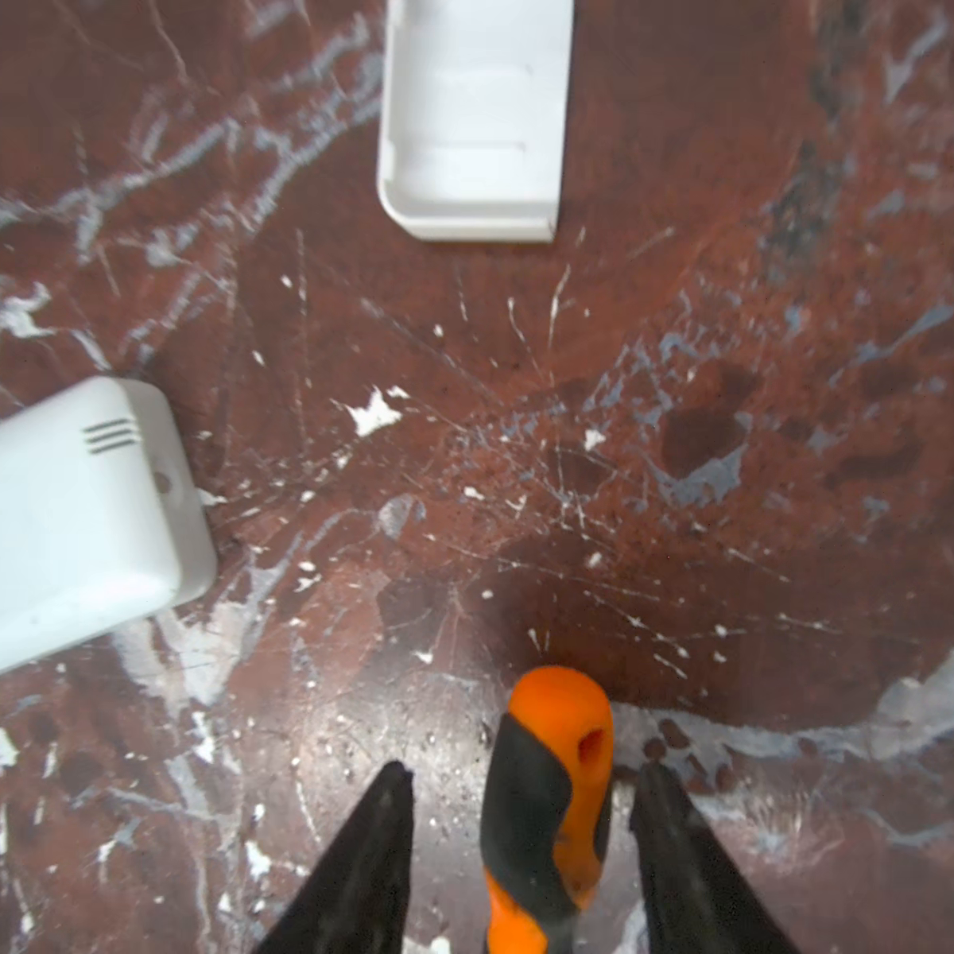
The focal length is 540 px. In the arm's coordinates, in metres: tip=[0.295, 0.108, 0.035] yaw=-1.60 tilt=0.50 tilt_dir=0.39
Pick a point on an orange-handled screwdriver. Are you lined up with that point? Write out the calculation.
Orange-handled screwdriver: pixel (544, 826)
Where the gripper would land: (518, 767)
Gap right in the picture ≈ 0.005 m
Gap up in the picture ≈ -0.010 m
Picture right, in the arm's axes = (cos(yaw), sin(yaw)) = (cos(-1.60), sin(-1.60)) = (-0.029, -1.000)
Picture up, in the arm's axes = (-sin(yaw), cos(yaw)) = (1.000, -0.029)
Move = gap right × picture right + gap up × picture up = 0.005 × (-0.029, -1.000) + (-0.010) × (1.000, -0.029) = (-0.010, -0.005) m
New position = tip + move = (0.295, 0.108) + (-0.010, -0.005) = (0.285, 0.103) m
Distance to move = √((-0.010)² + (-0.005)²) = 0.011 m
Lined up (within 0.02 m)? 0.011 < 0.02, so yes
